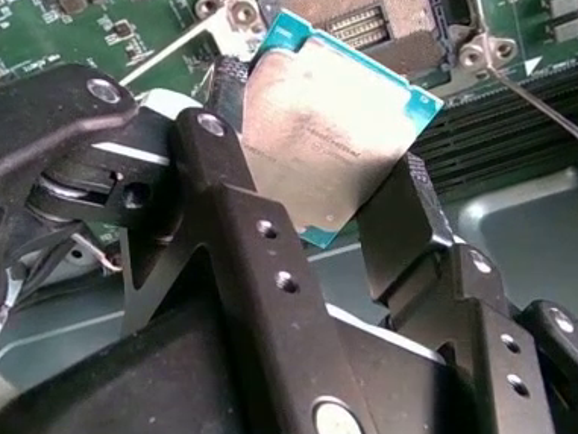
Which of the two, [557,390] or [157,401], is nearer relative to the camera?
[157,401]

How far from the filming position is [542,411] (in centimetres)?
8.6

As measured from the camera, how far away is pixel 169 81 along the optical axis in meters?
0.228

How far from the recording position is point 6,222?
0.087m

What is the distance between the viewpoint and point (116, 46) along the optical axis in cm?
21.8

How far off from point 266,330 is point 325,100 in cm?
8.3

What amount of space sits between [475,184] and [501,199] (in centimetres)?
1.4

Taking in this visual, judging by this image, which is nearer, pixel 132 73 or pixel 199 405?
pixel 199 405

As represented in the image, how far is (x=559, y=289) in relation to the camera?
0.222 m

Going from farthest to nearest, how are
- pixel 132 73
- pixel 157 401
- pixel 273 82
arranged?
pixel 132 73
pixel 273 82
pixel 157 401

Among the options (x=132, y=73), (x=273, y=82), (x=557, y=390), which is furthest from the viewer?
(x=132, y=73)

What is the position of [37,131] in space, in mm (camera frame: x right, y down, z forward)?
(-36, -12, 84)

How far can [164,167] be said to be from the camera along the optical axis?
0.104 metres

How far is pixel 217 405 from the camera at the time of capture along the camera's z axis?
67 millimetres

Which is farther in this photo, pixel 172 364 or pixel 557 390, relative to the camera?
pixel 557 390

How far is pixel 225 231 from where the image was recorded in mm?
82

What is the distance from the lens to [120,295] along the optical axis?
307 millimetres

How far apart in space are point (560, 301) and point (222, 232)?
174 millimetres

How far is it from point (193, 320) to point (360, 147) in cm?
8.5

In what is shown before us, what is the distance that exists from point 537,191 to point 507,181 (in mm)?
13

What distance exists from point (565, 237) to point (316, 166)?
0.135m

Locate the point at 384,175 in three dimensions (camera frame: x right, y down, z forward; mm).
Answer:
(24, -11, 154)

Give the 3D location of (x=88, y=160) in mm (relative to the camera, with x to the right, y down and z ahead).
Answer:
(-33, -10, 98)
